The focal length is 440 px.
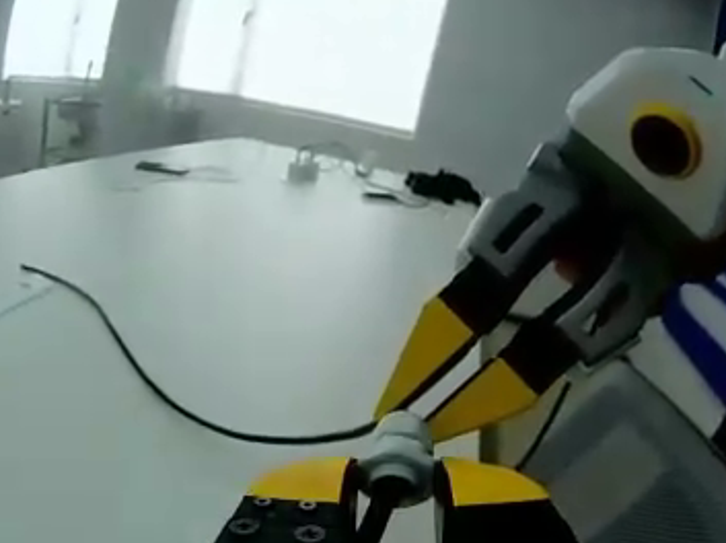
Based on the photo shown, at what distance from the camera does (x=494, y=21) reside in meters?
2.003

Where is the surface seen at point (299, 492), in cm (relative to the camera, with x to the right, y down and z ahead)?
(-1.5, 5.0, 8.9)

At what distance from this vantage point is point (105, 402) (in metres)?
0.348

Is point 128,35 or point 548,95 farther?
point 128,35

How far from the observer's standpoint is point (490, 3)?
1975 mm

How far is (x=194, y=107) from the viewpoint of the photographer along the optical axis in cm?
271.9

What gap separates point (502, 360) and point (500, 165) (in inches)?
90.43

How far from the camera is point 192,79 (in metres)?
2.692

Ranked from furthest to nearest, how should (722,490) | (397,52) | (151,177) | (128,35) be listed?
1. (128,35)
2. (397,52)
3. (151,177)
4. (722,490)

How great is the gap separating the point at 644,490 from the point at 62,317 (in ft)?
2.003

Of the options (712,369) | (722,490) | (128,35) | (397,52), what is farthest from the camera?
(128,35)

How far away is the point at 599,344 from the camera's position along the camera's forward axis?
14.5 centimetres

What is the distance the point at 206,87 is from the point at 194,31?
1.470 feet

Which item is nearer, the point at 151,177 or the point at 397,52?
the point at 151,177

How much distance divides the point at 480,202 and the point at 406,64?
107.9 centimetres

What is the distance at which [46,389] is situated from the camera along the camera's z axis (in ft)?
1.089

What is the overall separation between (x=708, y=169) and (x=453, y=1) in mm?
2443

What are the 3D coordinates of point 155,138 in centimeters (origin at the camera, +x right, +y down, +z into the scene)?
(-92.9, -57.9, 171.4)

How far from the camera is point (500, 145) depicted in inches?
87.18

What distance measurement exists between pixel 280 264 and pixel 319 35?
2.146m

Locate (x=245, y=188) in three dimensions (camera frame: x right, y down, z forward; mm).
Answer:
(-328, -230, 1169)

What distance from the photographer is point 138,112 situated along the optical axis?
1.617 m
